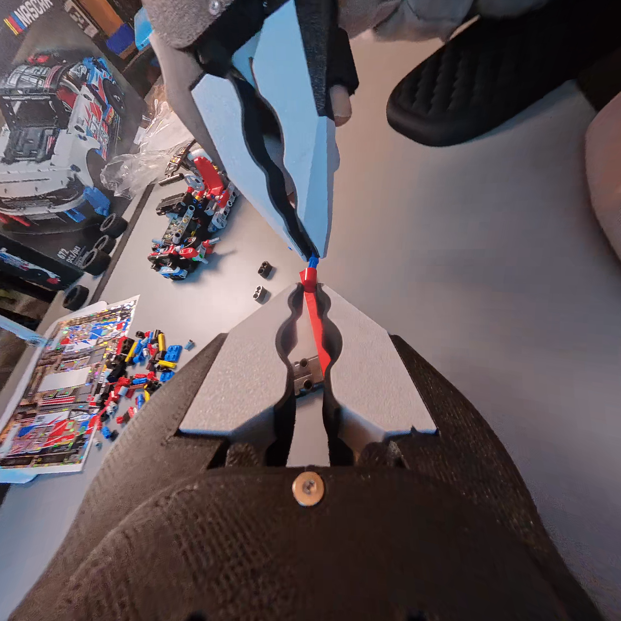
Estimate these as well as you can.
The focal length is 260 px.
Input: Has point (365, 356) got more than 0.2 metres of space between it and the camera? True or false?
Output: false
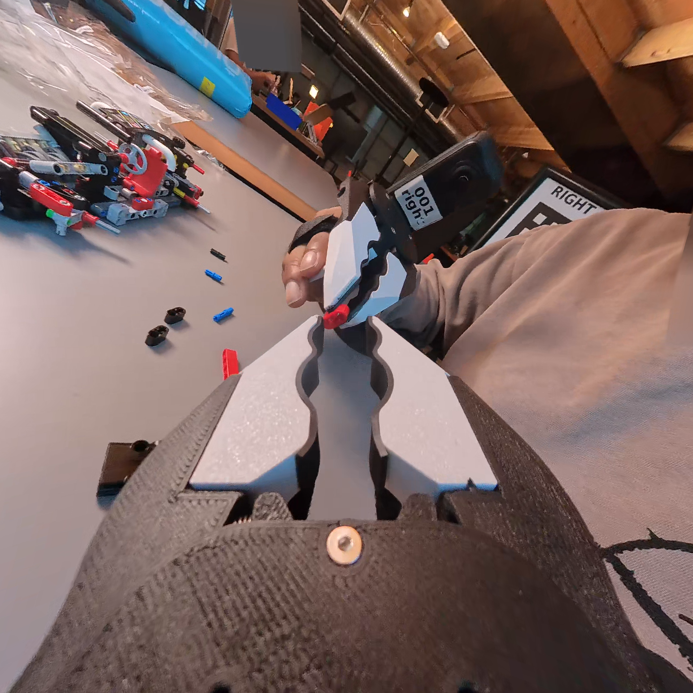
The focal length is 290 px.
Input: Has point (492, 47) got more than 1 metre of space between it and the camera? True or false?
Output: true
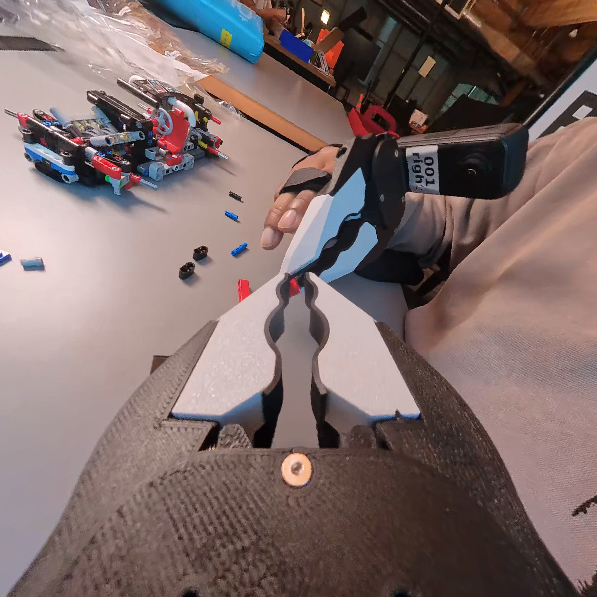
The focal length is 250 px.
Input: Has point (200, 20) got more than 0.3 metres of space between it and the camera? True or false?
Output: true
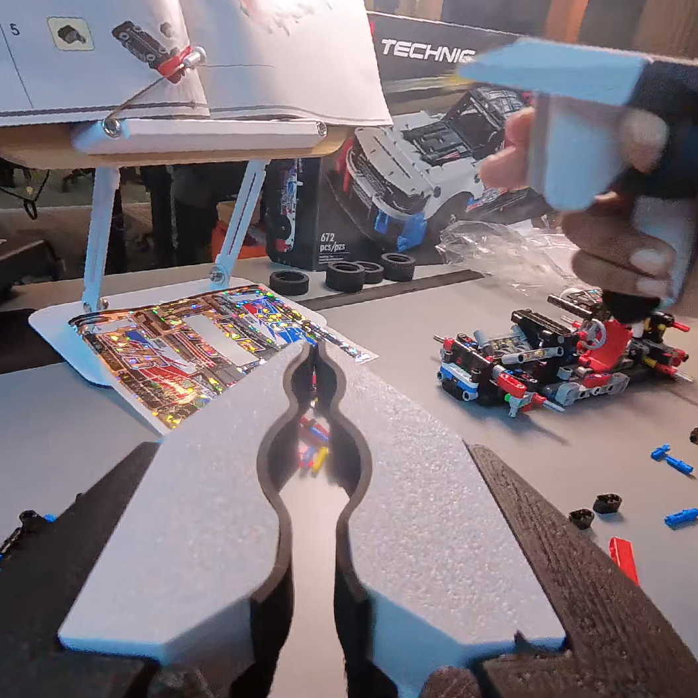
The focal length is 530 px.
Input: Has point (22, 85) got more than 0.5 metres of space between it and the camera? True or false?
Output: false
